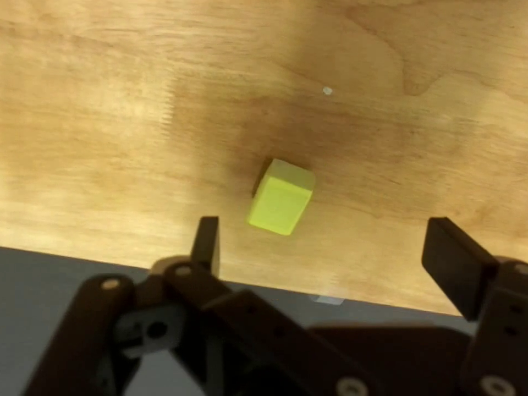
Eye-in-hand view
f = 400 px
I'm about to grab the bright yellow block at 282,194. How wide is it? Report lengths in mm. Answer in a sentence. In reality, the bright yellow block at 282,194 is 30mm wide.
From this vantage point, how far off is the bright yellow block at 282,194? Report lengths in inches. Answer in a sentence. From where the picture was taken, the bright yellow block at 282,194 is about 9.1in away.
